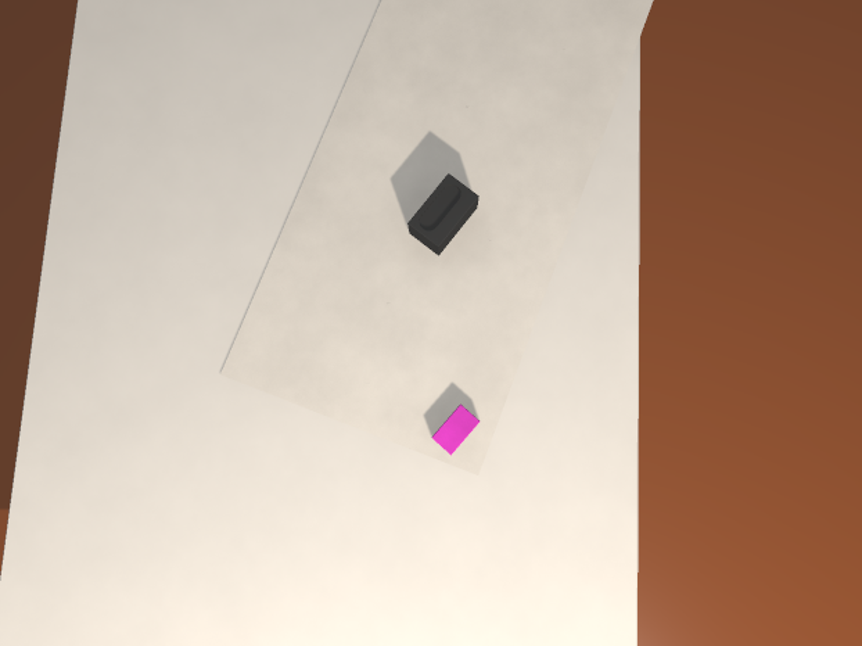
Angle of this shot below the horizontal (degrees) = 82
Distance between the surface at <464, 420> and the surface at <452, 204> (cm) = 22
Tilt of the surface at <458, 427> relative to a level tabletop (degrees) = 0
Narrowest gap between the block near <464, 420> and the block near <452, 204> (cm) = 16
